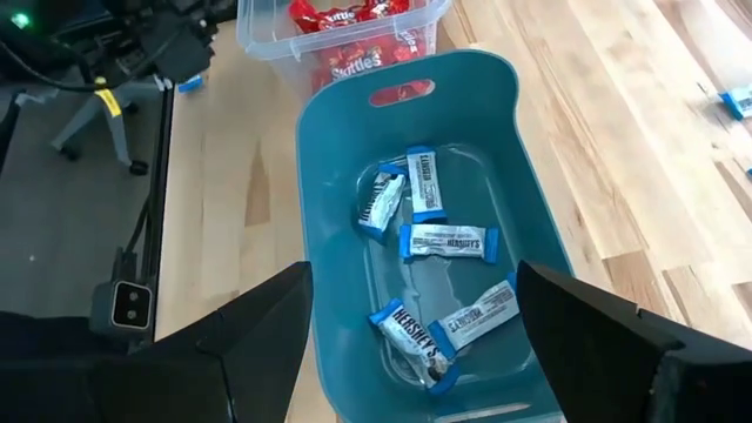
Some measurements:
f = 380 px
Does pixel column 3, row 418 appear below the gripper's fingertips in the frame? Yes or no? yes
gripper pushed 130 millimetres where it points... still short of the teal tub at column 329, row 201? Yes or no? yes
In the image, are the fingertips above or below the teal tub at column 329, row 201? below
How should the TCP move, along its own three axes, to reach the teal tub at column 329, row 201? 0.061 metres to the left, then 0.060 metres down, then 0.238 metres forward
